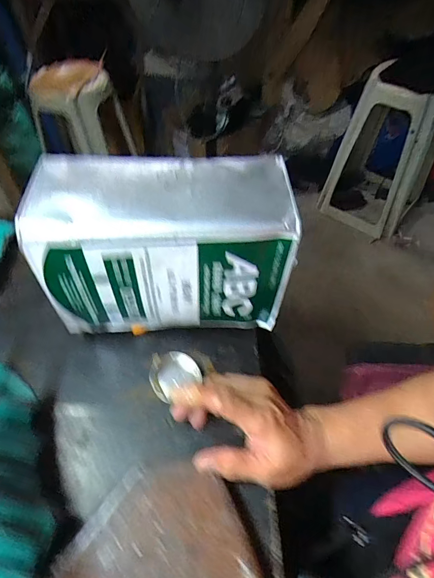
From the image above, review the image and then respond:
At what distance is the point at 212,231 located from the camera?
29.2cm

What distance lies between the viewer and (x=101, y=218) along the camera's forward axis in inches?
11.56

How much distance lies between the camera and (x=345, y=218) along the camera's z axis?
1502mm

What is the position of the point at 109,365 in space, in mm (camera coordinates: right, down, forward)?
(-118, 84, 392)

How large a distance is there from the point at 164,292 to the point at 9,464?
0.195 metres

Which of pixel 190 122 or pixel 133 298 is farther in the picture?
pixel 190 122

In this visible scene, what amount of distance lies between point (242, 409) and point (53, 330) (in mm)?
253

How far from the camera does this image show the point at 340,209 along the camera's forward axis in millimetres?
1497

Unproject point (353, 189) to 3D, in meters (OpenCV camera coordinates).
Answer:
(0.595, -0.435, 1.593)

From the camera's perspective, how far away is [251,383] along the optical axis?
34.2 cm

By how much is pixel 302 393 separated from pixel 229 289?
3.213ft

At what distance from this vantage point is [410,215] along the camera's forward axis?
1.525 metres

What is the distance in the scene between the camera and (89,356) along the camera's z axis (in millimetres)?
397

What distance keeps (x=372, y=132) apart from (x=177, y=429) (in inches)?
50.60

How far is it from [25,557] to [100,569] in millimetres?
55

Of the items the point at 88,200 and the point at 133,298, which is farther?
the point at 133,298

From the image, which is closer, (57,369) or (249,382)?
(249,382)

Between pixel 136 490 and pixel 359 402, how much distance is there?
0.742 feet

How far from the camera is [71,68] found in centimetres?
131.7

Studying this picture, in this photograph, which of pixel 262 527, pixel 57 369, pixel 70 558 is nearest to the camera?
pixel 70 558

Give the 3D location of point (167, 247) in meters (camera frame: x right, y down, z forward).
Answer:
(-0.041, -0.034, 0.293)

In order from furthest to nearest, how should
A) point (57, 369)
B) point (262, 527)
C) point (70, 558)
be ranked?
point (57, 369) > point (262, 527) > point (70, 558)

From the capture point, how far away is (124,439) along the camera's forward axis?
13.52 inches
